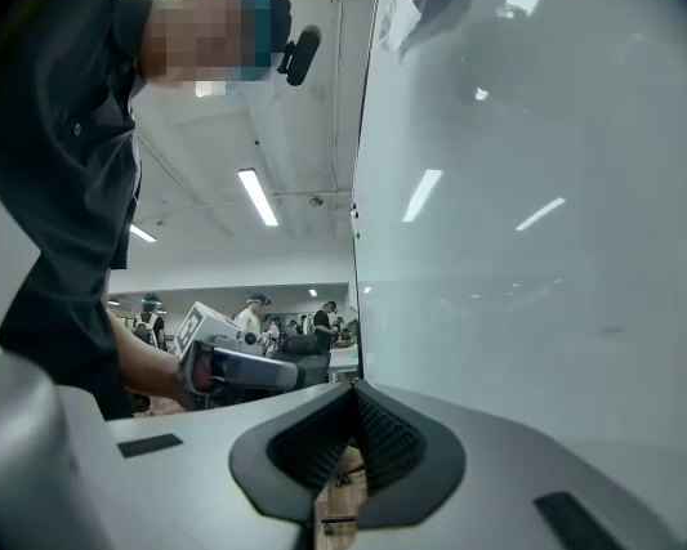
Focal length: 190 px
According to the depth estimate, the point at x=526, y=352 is 2.7 in from the camera.
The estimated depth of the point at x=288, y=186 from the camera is 143.8 in.
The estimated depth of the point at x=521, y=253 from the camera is 3.0 in.
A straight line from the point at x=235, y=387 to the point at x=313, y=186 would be 159.5 in long.
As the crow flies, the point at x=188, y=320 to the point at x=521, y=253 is 13.0 in.
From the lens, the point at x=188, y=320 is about 8.4 in away.
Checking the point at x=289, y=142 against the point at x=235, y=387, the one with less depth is the point at x=235, y=387.
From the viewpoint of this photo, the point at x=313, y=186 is 146.2 in away.
